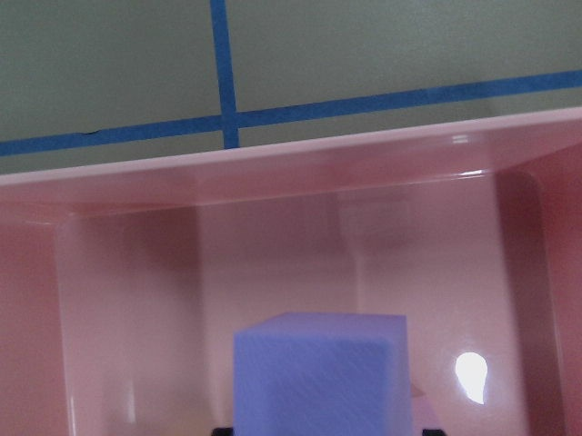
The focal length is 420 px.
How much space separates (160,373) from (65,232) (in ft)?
0.363

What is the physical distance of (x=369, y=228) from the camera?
252 mm

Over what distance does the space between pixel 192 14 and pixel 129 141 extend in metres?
0.092

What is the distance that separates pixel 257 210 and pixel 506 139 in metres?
0.144

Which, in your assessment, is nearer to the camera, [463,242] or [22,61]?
[463,242]

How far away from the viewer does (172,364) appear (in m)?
0.262

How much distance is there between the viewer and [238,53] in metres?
0.268

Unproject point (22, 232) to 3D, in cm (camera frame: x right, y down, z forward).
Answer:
(-16.1, 1.0, 25.1)

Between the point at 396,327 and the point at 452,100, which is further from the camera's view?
the point at 452,100

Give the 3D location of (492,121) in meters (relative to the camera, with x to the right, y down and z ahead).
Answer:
(0.071, -0.034, 0.147)

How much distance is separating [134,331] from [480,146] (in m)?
0.225

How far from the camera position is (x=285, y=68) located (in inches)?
10.41

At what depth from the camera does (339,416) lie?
0.426 feet

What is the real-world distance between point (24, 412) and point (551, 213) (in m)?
0.321

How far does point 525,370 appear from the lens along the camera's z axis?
240 millimetres

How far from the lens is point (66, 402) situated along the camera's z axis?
27.0 centimetres

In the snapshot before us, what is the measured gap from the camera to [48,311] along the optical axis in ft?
0.865

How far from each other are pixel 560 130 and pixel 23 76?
0.317 meters

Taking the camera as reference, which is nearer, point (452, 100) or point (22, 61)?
point (452, 100)

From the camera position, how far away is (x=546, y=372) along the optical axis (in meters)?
0.239

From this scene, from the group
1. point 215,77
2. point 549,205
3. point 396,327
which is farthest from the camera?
point 215,77

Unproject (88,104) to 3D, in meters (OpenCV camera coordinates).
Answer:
(-0.134, -0.075, 0.278)

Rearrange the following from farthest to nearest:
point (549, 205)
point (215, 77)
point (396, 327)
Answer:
point (215, 77), point (549, 205), point (396, 327)
